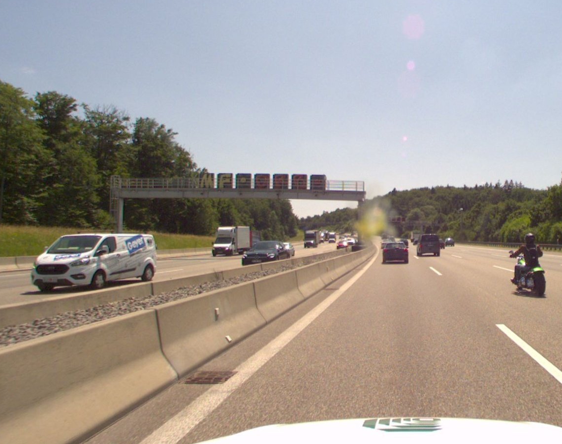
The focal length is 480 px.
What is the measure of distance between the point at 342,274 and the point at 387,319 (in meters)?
11.3

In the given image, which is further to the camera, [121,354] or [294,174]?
[294,174]

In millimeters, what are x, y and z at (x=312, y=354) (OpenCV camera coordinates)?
(471, 1754, 6433)

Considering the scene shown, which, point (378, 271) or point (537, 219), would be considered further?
point (537, 219)

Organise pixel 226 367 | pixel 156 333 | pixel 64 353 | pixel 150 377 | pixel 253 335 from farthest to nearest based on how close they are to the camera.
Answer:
pixel 253 335
pixel 226 367
pixel 156 333
pixel 150 377
pixel 64 353

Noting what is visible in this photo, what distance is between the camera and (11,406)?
3.77 meters

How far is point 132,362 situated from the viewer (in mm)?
5183

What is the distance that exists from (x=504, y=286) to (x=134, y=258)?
1402cm

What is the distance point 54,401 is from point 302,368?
8.38 feet

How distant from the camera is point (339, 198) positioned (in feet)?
157

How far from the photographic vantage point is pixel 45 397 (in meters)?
4.05

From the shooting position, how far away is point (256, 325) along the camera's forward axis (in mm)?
8487

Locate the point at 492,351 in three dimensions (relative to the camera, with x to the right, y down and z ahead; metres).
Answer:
(2.81, 1.70, 5.83)

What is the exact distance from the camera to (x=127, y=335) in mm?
5099

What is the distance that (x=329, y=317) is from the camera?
31.2ft

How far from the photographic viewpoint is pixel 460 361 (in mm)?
5520

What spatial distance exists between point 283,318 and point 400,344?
3.48m

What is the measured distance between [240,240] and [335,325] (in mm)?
49646

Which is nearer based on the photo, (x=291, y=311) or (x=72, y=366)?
(x=72, y=366)

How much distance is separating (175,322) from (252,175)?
1780 inches

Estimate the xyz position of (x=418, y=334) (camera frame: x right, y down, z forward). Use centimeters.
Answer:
(222, 179, 732)

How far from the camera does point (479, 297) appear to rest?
448 inches

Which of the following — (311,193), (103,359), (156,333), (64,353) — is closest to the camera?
(64,353)
